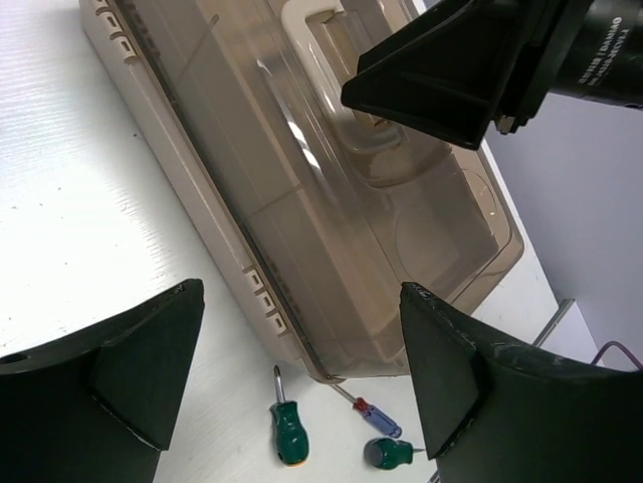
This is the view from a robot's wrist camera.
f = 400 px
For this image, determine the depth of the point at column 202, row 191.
Roughly 11.9 inches.
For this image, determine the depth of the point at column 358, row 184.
Roughly 10.4 inches.
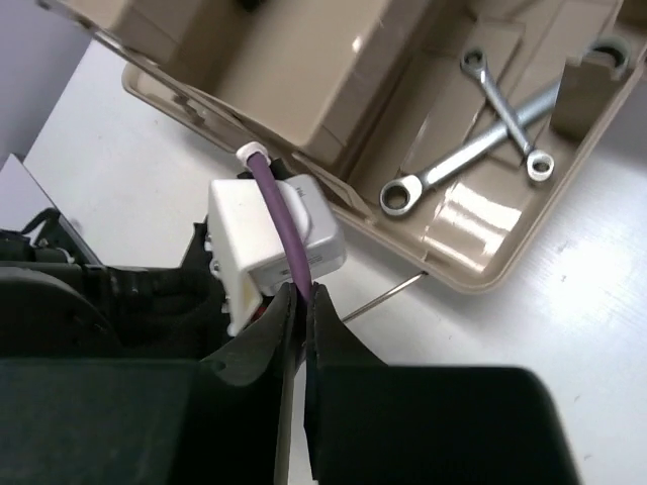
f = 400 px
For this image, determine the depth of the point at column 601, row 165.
Roughly 12.6 inches.
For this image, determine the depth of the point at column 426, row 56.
Roughly 15.3 inches.
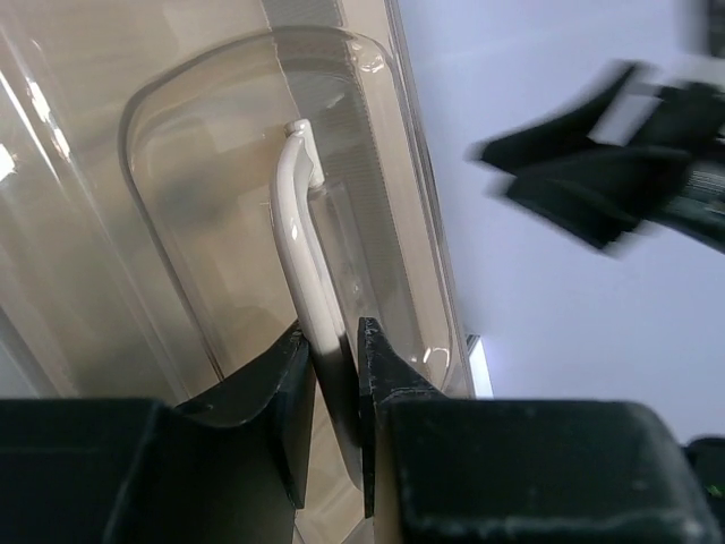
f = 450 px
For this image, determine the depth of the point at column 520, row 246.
Roughly 28.9 inches.
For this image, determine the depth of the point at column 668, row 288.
Roughly 25.7 inches.
